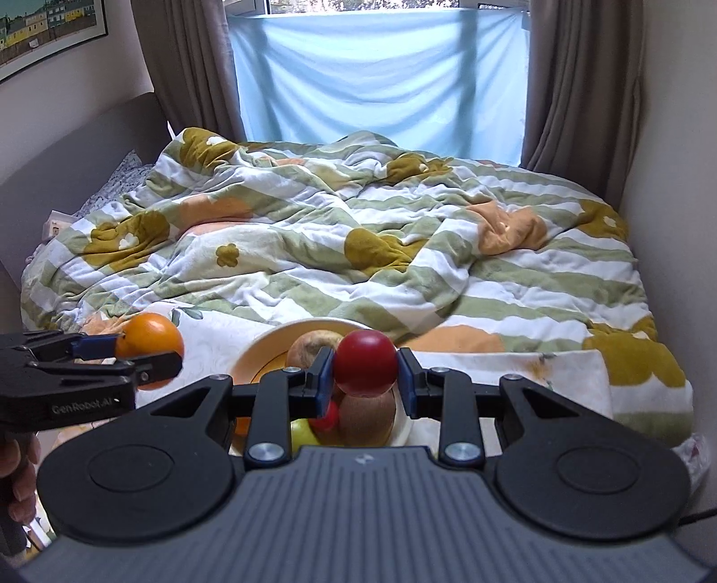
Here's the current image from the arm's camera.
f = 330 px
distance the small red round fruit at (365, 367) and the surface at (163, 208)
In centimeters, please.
99.5
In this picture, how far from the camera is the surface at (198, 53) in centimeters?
106.5
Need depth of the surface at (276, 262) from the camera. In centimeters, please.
75.2
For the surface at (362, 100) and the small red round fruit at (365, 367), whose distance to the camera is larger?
surface at (362, 100)
